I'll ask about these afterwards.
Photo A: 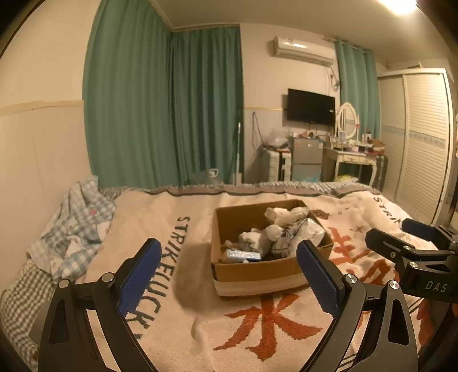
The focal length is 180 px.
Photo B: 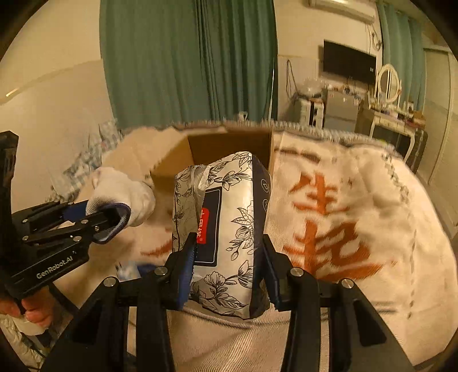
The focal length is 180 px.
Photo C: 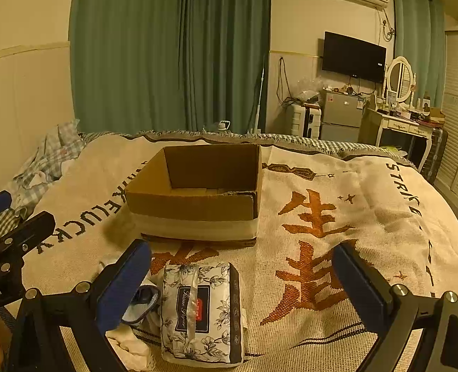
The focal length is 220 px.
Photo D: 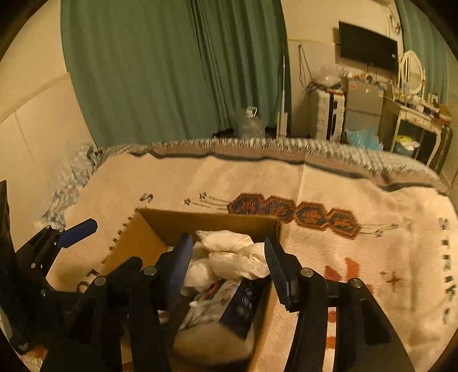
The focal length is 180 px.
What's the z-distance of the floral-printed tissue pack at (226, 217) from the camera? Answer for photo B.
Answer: Along the camera's viewing axis, the floral-printed tissue pack at (226, 217) is 10.0 cm out.
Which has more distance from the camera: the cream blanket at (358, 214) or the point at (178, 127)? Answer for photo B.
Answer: Ranking the point at (178, 127) and the cream blanket at (358, 214) by depth, the farther comes out as the point at (178, 127).
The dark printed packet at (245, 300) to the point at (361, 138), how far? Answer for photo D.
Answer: The vector from the dark printed packet at (245, 300) to the point at (361, 138) has a length of 148.4 cm.
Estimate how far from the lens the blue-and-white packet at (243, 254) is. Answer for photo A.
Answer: As far as I can tell, the blue-and-white packet at (243, 254) is 32.9 cm from the camera.
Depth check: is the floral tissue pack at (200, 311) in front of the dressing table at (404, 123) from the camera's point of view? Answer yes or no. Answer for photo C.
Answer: yes
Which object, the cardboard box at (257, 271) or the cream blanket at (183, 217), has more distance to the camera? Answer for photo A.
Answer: Looking at the cardboard box at (257, 271) and the cream blanket at (183, 217), the one further back is the cream blanket.
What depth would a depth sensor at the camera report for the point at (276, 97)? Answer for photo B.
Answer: The camera sees the point at (276, 97) at a depth of 191.5 cm.
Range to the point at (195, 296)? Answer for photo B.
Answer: The estimated depth of the point at (195, 296) from the camera is 9.8 cm.
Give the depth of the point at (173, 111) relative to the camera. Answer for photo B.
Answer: The depth of the point at (173, 111) is 145.9 cm.
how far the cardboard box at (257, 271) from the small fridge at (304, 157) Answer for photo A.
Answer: In the real scene, the cardboard box at (257, 271) and the small fridge at (304, 157) are separated by 188.5 cm, point to point.
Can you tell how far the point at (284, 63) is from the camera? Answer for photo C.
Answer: The point at (284, 63) sits 190.8 cm from the camera.
